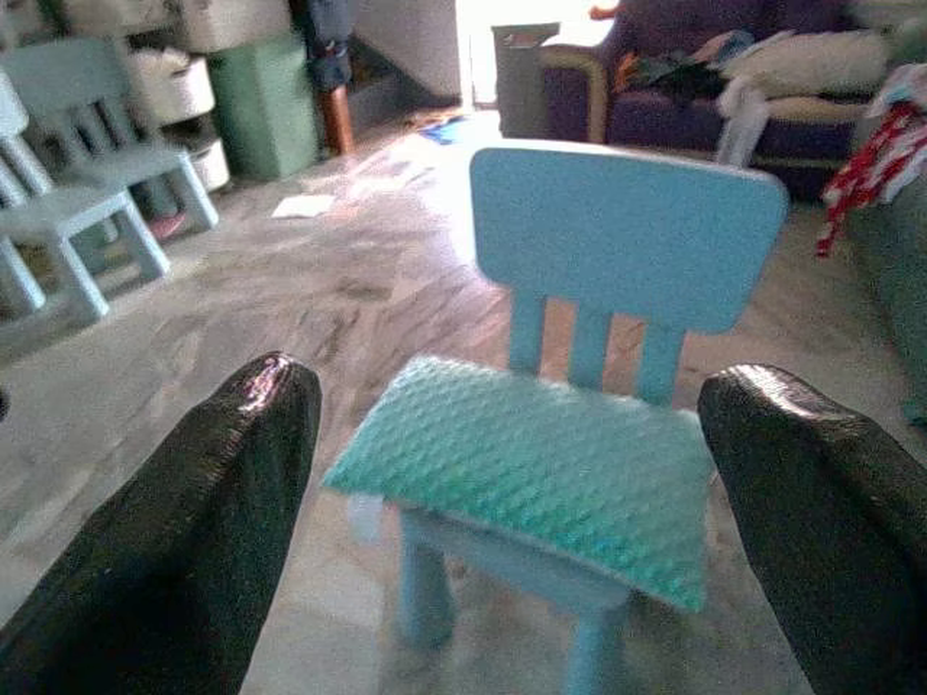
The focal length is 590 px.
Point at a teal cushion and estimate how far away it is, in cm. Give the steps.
Location: (594, 477)
Edge pixels: (378, 404), (702, 515)
Size in the image = √((702 - 378)² + (515 - 404)²) = 342 px
True size ≈ 39.5 cm
Distance from the camera = focal length × true size / size in the image = 590 × 39.5 / 342 = 68.1 cm
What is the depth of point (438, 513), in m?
0.666
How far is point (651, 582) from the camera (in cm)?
55.8
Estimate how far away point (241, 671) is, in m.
0.073
